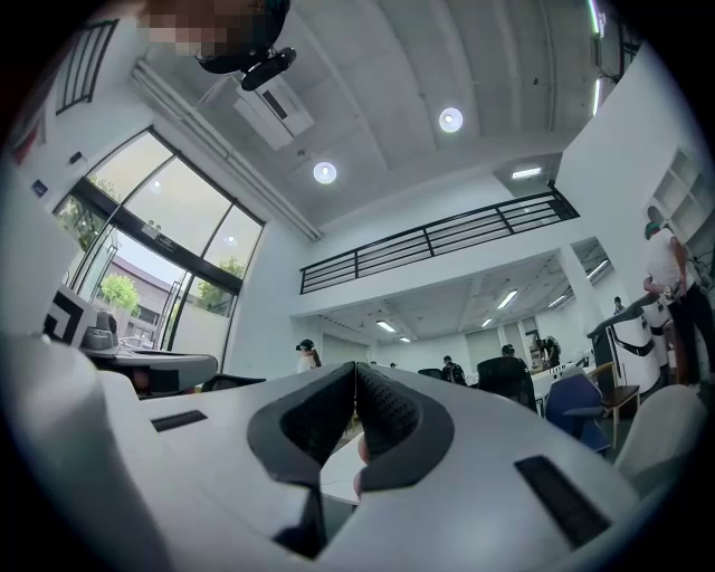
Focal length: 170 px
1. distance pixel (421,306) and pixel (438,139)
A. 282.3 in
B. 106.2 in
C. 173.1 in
C. 173.1 in
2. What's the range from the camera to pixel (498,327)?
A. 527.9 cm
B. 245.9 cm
A. 527.9 cm
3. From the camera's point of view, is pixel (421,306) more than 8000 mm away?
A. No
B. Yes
A. No
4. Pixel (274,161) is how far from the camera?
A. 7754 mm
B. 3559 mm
B. 3559 mm
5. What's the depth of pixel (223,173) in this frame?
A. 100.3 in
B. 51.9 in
A. 100.3 in
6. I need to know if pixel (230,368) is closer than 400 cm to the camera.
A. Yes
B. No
A. Yes
